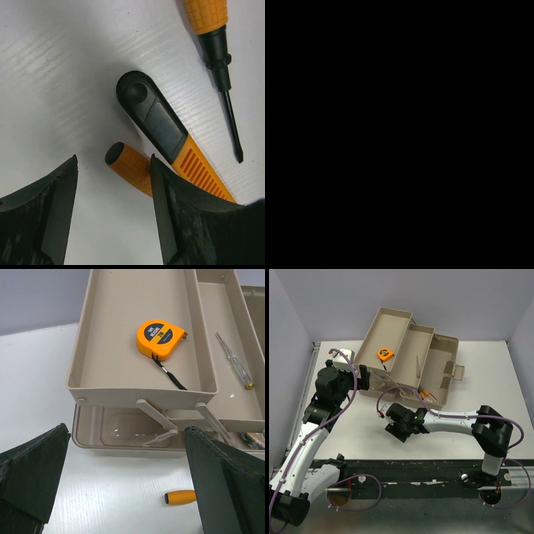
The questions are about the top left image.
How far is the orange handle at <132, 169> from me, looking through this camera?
Its depth is about 15.5 cm.
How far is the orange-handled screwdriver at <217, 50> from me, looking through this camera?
Its depth is about 13.5 cm.
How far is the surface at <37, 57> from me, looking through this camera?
Its depth is about 13.4 cm.
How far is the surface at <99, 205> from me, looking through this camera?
Its depth is about 18.1 cm.
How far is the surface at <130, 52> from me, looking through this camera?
Its depth is about 14.0 cm.
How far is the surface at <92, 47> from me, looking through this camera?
Its depth is about 13.6 cm.
